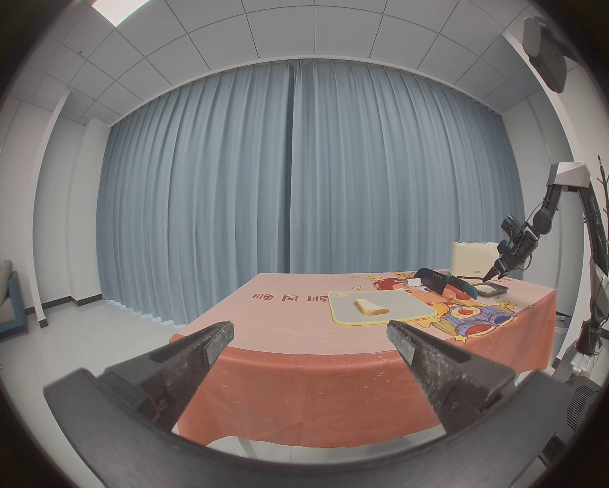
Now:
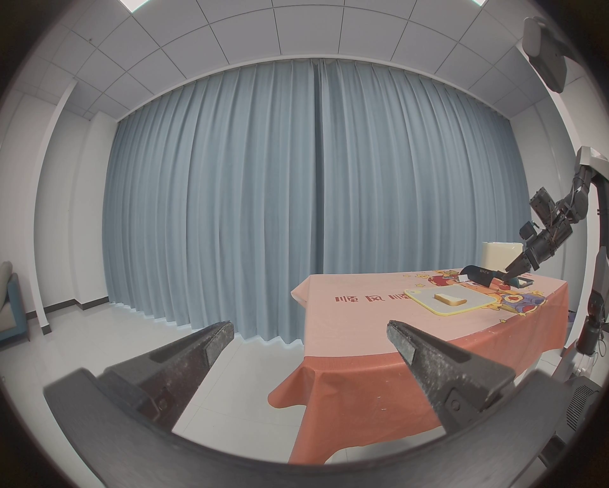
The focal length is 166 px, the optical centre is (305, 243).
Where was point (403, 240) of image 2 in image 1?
[374, 240]
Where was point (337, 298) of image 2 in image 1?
[255, 295]
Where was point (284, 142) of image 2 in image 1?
[256, 145]
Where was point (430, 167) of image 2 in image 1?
[407, 164]
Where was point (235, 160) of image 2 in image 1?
[211, 164]
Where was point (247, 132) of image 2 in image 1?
[223, 137]
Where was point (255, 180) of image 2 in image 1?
[228, 183]
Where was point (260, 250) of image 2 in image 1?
[232, 249]
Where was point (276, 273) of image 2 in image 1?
[247, 271]
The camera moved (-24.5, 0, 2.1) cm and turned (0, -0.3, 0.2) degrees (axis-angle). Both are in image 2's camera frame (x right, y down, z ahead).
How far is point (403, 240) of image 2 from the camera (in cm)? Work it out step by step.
Same point in image 1: (374, 240)
Lens distortion: too large to triangulate
Depth ≈ 124.4 cm
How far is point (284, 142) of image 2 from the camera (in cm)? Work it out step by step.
Same point in image 1: (256, 145)
Lens distortion: too large to triangulate
Depth ≈ 123.9 cm
